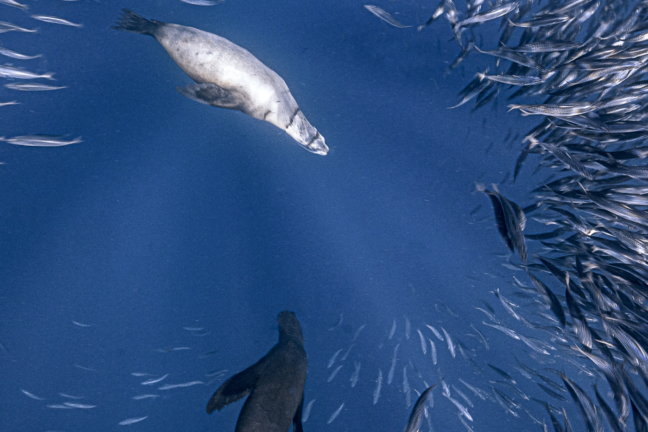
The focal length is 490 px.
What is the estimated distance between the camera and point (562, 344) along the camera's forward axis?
352 inches

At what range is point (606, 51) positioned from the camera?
4.50m

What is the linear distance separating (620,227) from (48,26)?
24.8ft

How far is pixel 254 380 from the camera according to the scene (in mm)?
4112

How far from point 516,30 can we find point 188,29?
201 inches

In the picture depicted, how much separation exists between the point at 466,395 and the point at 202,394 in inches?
291

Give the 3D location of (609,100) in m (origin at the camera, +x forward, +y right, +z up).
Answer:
(4.62, 2.10, 0.99)

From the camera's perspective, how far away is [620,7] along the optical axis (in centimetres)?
548

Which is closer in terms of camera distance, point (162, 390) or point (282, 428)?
point (282, 428)

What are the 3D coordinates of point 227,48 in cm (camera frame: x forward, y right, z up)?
(512, -109, 185)

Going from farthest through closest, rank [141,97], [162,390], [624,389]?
[162,390] → [141,97] → [624,389]

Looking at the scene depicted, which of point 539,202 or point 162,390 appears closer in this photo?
point 539,202

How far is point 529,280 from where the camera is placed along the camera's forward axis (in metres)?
8.88

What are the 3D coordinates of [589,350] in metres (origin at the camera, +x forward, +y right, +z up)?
(5.03, 1.95, -0.99)

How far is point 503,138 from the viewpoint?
9738 mm

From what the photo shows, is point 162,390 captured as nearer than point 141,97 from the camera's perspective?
No

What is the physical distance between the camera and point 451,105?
8886 mm

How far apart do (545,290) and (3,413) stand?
16063 millimetres

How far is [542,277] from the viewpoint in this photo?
903 centimetres

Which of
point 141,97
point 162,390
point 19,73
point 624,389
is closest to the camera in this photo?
point 19,73

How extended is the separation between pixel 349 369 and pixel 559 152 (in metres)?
11.6

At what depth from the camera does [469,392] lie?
1694 centimetres

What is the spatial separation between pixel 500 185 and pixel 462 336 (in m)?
5.66
